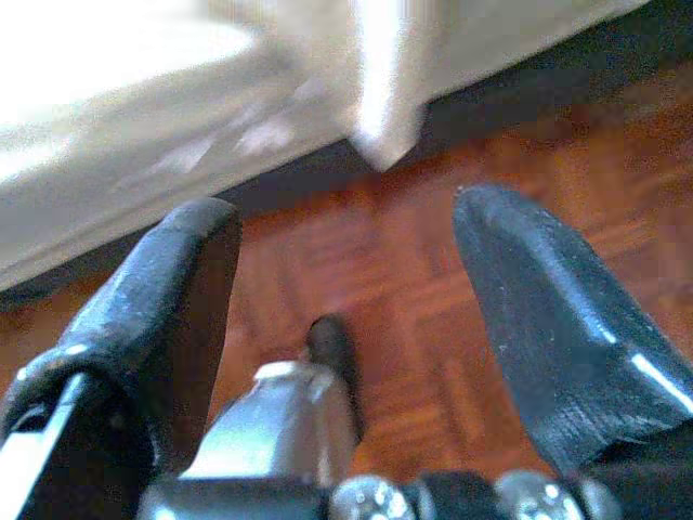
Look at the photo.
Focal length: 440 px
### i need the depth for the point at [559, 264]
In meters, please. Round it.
0.06

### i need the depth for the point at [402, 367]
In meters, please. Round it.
0.66

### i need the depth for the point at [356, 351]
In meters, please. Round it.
0.67

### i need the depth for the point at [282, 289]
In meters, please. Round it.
0.67

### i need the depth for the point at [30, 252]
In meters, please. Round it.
0.44

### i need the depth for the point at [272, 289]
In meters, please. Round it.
0.67

